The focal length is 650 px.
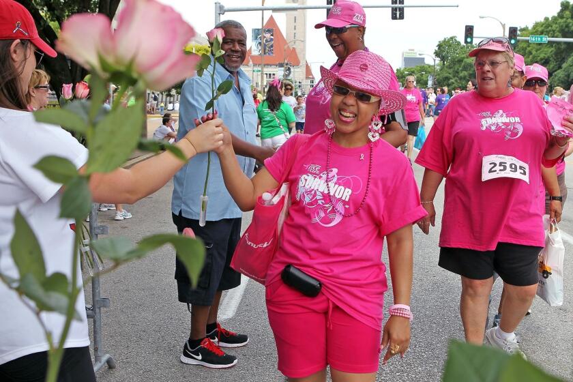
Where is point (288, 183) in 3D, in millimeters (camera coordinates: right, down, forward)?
(7, -32, 2674)

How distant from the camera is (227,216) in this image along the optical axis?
3.86 m

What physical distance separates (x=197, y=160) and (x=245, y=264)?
116 centimetres

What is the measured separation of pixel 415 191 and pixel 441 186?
9.19 m

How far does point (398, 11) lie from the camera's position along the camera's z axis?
83.4 feet

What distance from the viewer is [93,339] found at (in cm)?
449

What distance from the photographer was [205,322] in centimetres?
400

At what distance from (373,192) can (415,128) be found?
13185 millimetres

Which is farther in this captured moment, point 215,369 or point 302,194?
point 215,369

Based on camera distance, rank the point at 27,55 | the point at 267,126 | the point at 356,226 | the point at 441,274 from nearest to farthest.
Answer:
1. the point at 27,55
2. the point at 356,226
3. the point at 441,274
4. the point at 267,126

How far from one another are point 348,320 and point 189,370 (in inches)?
72.4

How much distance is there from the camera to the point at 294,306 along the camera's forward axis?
2545mm

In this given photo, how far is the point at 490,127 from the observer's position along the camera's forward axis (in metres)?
3.47

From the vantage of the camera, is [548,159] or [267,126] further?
[267,126]

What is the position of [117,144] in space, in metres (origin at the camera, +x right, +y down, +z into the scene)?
(-0.14, -0.04, 0.53)

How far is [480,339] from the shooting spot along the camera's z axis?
3.75 metres

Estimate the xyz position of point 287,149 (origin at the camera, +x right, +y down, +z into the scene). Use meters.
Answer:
(0.00, -0.18, 2.76)

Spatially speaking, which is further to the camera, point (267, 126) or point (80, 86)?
point (267, 126)

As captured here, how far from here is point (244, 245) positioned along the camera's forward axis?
9.04ft

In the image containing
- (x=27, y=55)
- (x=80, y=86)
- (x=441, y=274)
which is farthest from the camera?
(x=441, y=274)

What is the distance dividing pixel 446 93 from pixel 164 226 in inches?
681

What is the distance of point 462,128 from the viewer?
11.6 ft

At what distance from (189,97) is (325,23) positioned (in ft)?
2.96
